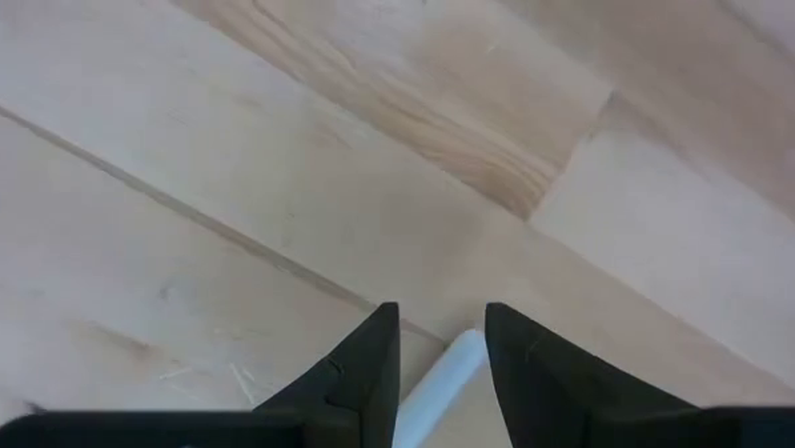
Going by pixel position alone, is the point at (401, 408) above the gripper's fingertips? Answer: No.
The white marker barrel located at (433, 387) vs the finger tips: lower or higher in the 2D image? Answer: The white marker barrel located at (433, 387) is lower in the 2D image.
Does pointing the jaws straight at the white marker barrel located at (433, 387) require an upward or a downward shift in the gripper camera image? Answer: That's a move down.
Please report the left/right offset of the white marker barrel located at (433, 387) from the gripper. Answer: 0.1cm left, more or less.
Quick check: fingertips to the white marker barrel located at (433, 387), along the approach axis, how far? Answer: Close to 1.4cm.
